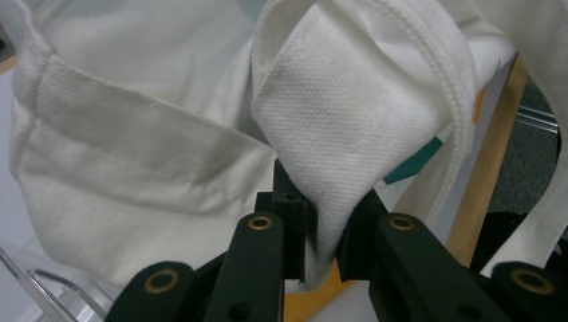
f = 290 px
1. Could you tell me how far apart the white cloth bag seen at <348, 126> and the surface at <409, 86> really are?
~2.0 centimetres
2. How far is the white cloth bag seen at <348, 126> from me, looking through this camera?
It's about 7.8 centimetres away.
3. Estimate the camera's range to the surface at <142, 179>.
16.5 centimetres.
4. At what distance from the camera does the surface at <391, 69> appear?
Roughly 7.8 centimetres.
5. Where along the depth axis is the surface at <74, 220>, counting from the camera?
It's roughly 15.7 centimetres from the lens.
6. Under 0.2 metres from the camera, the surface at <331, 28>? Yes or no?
yes
